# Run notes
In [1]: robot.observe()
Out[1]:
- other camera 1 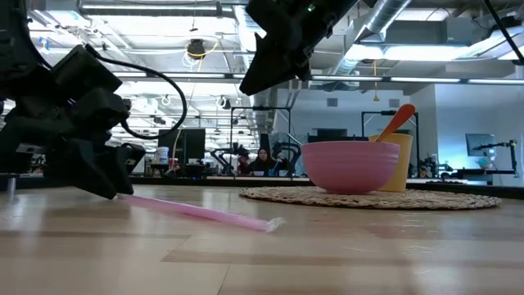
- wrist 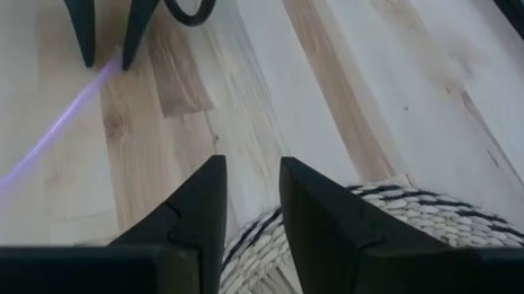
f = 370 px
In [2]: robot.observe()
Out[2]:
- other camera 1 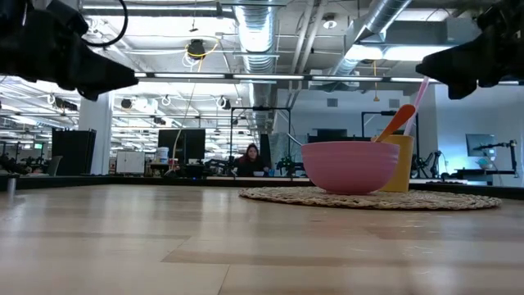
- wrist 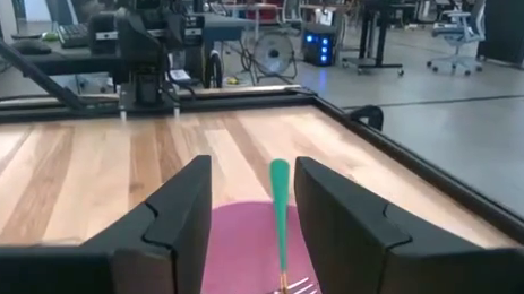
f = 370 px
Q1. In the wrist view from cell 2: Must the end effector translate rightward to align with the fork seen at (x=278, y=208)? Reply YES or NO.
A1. YES

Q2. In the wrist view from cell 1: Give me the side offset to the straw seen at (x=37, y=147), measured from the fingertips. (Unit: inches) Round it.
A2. 6 to the left

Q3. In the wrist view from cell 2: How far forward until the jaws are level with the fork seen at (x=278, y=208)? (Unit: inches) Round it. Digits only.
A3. 6

